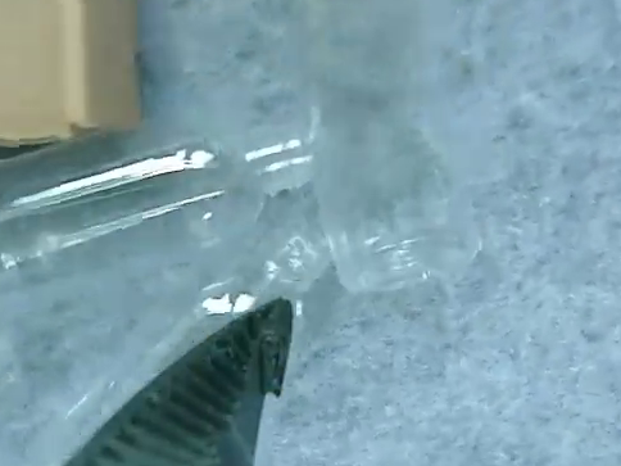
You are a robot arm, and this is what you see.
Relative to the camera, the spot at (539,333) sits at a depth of 19 centimeters.
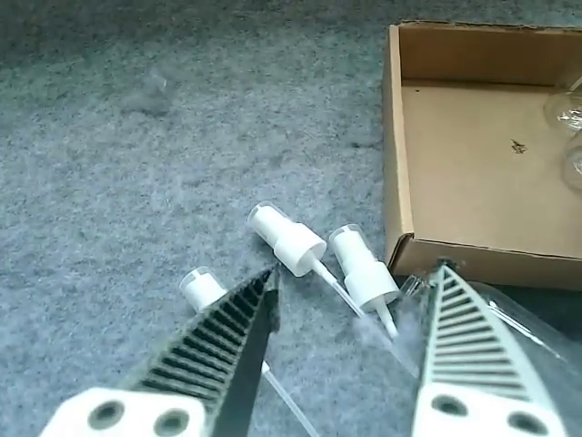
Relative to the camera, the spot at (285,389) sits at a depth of 19 centimeters.
